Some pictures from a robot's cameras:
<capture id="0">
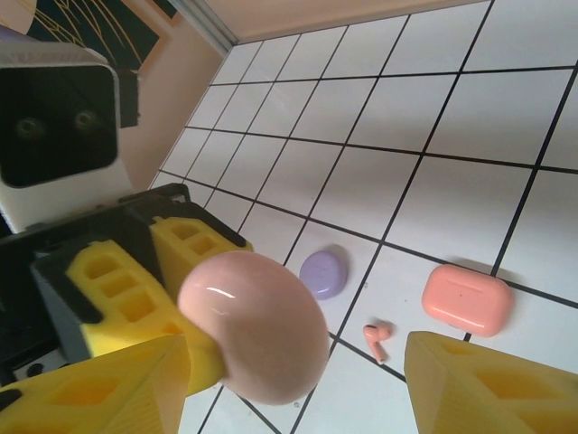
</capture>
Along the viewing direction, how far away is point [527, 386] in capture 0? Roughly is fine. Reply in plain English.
Along the camera's viewing axis, point [527, 386] in capture 0 is 68 millimetres out.
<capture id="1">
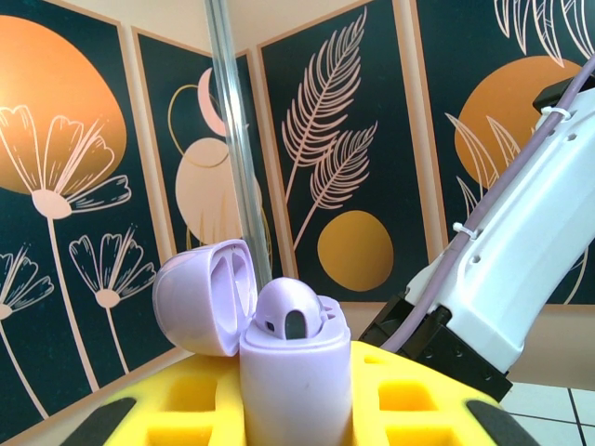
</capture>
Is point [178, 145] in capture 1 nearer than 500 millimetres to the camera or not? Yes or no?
No.
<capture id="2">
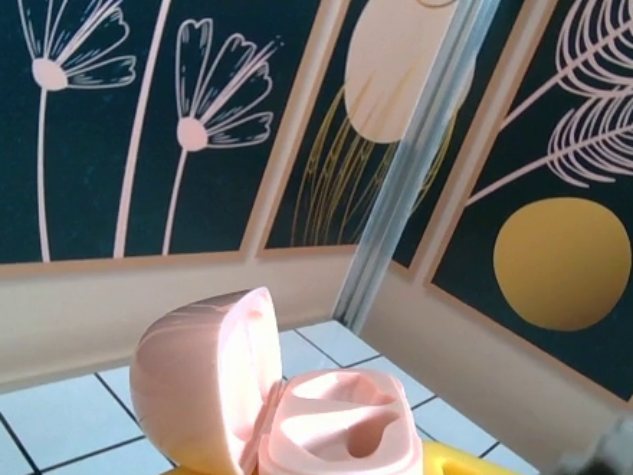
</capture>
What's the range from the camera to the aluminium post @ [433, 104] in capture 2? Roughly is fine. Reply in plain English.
Measured from the camera, the aluminium post @ [433, 104] in capture 2 is 824 millimetres away.
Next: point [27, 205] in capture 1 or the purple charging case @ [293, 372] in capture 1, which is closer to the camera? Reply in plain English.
Looking at point [27, 205] in capture 1 and the purple charging case @ [293, 372] in capture 1, the camera sits closer to the purple charging case @ [293, 372] in capture 1.
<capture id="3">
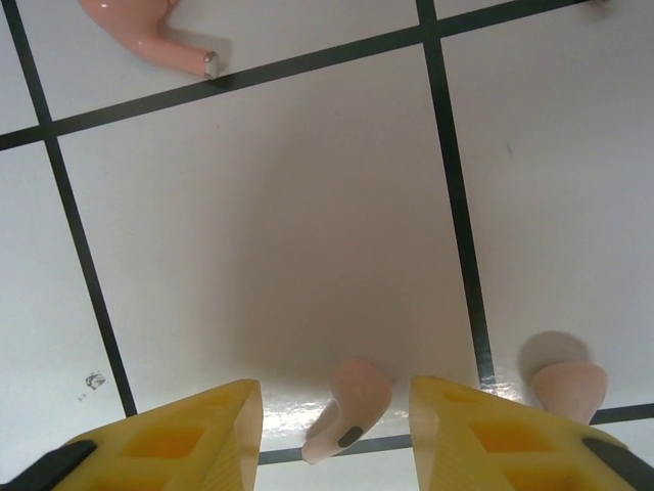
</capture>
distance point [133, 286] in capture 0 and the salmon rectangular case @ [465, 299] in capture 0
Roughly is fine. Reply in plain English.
From point [133, 286] in capture 0 to the salmon rectangular case @ [465, 299] in capture 0 it is 234 millimetres.
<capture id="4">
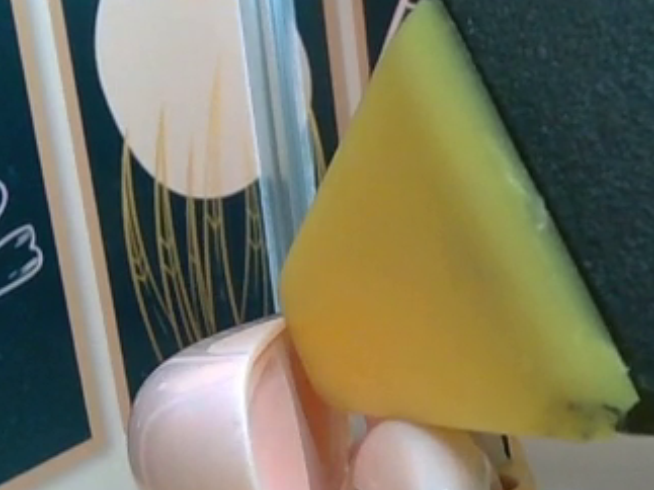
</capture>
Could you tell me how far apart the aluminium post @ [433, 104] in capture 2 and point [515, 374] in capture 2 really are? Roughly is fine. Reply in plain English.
The distance from the aluminium post @ [433, 104] in capture 2 to point [515, 374] in capture 2 is 400 millimetres.
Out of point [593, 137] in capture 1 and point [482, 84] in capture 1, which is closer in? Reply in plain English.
Weighing point [593, 137] in capture 1 against point [482, 84] in capture 1 for camera distance, the nearer is point [593, 137] in capture 1.
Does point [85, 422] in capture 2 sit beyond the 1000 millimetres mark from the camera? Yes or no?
No.
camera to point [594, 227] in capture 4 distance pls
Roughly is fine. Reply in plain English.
The distance between the lens and point [594, 227] in capture 4 is 53 millimetres.
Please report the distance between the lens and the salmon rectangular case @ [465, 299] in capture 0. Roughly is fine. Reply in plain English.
The salmon rectangular case @ [465, 299] in capture 0 sits 260 millimetres from the camera.
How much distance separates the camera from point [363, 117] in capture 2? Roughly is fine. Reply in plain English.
Point [363, 117] in capture 2 has a depth from the camera of 752 millimetres.
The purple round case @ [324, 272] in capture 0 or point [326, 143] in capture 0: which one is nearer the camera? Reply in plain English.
The nearer to the camera, of the purple round case @ [324, 272] in capture 0 and point [326, 143] in capture 0, is the purple round case @ [324, 272] in capture 0.
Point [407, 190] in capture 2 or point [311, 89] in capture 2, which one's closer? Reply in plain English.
When point [311, 89] in capture 2 and point [407, 190] in capture 2 are compared by distance to the camera, the closer is point [311, 89] in capture 2.
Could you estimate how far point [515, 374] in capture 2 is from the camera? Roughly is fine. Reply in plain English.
Point [515, 374] in capture 2 lies at roughly 772 millimetres from the camera.
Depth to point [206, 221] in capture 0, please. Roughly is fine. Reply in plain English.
The scene depth at point [206, 221] in capture 0 is 152 millimetres.
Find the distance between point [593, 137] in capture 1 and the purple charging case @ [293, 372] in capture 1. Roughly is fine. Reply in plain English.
The straight-line distance between point [593, 137] in capture 1 and the purple charging case @ [293, 372] in capture 1 is 240 millimetres.
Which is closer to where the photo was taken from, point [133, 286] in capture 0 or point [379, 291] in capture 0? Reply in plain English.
Depth-wise, of point [133, 286] in capture 0 and point [379, 291] in capture 0, the nearer is point [133, 286] in capture 0.
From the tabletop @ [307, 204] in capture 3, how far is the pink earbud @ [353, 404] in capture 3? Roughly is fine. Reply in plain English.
The segment joining the tabletop @ [307, 204] in capture 3 and the pink earbud @ [353, 404] in capture 3 has a length of 51 millimetres.
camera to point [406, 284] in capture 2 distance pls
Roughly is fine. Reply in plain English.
Measured from the camera, point [406, 284] in capture 2 is 883 millimetres away.
